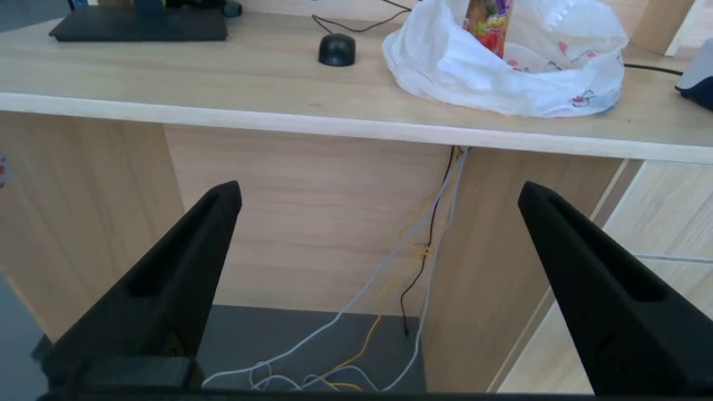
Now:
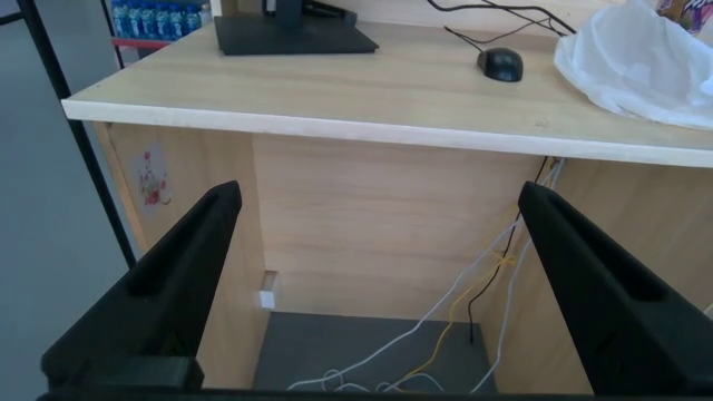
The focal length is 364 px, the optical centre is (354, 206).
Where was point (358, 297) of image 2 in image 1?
[292, 289]
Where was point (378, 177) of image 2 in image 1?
[291, 168]
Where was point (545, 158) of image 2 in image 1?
[453, 148]
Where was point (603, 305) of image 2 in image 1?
on the gripper
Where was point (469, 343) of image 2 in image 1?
[401, 337]
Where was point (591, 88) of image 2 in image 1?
[397, 71]
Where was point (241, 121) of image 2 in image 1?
[28, 98]
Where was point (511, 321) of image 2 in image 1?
[434, 314]
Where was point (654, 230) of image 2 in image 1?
[518, 218]
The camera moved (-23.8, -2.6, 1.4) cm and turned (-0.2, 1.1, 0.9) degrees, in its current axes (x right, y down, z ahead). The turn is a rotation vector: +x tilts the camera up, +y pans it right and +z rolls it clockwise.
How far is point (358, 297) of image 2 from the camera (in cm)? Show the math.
Same point in image 1: (292, 289)
Lens distortion: small
Corrected for the turn = (292, 289) rotated by (0.2, -1.1, -0.9) degrees = (286, 289)
Shift in x = 286 - 358 = -72 px
Pixels from centre = 286 - 354 = -68 px
Depth = (focal length · move right - pixels from centre · move ahead) / shift = (364 · (-23.8) - (-68) · 1.4) / (-72) = (-8663.2 - (-95.2)) / (-72) = -8568 / (-72) = 119.0 cm
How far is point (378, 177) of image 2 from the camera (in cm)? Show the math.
Same point in image 1: (291, 168)
Lens distortion: small
Corrected for the turn = (291, 168) rotated by (0.2, -1.1, -0.9) degrees = (283, 168)
Shift in x = 283 - 378 = -95 px
Pixels from centre = 283 - 354 = -71 px
Depth = (focal length · move right - pixels from centre · move ahead) / shift = (364 · (-23.8) - (-71) · 1.4) / (-95) = (-8663.2 - (-99.4)) / (-95) = -8563.8 / (-95) = 90.1 cm
